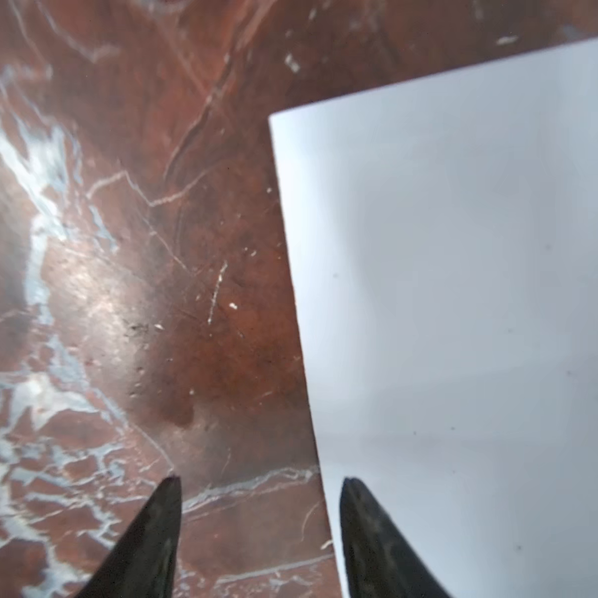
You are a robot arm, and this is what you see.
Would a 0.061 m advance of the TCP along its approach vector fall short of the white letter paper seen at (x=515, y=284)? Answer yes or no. no
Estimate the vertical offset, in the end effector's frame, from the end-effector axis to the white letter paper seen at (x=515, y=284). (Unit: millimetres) Shift 42 mm up.
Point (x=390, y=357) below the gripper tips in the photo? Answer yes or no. No.
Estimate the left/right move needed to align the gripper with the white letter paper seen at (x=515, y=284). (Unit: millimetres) It comes to 85 mm to the right.
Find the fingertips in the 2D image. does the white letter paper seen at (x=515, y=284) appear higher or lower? In the 2D image, the white letter paper seen at (x=515, y=284) appears higher than the fingertips.
